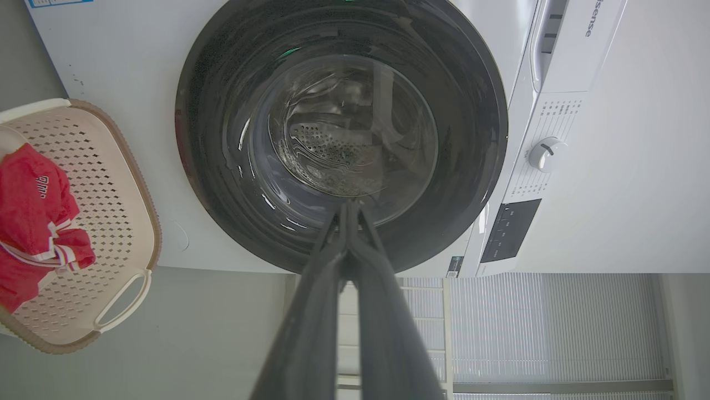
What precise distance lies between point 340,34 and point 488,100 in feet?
0.714

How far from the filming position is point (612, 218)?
0.564 metres

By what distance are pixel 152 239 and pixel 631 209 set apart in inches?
37.65

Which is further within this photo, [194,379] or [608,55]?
[194,379]

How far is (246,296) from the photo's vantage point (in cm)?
120.2

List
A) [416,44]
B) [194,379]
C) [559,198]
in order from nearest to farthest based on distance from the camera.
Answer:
[416,44] < [559,198] < [194,379]

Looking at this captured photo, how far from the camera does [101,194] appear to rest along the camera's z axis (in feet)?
1.482

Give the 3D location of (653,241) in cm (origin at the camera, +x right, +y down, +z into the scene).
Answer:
(71.1, 11.5, 60.3)

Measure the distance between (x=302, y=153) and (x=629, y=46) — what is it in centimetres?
54.2

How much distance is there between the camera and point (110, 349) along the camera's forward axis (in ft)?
1.797

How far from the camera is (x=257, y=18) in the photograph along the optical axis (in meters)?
0.332

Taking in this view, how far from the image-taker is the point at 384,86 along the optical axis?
423 millimetres

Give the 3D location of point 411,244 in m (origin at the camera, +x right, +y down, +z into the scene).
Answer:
(0.109, 0.095, 0.499)

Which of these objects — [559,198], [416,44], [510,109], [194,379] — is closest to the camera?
[416,44]

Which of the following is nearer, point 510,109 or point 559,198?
point 510,109

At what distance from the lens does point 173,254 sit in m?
0.621

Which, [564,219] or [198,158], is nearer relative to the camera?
[198,158]

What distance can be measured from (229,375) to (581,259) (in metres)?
1.250

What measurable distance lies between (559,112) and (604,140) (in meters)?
0.128

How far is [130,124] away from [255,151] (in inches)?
8.31

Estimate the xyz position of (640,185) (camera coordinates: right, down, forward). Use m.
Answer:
(0.575, -0.015, 0.514)

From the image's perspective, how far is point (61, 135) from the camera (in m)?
0.388

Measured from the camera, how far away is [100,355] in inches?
20.60
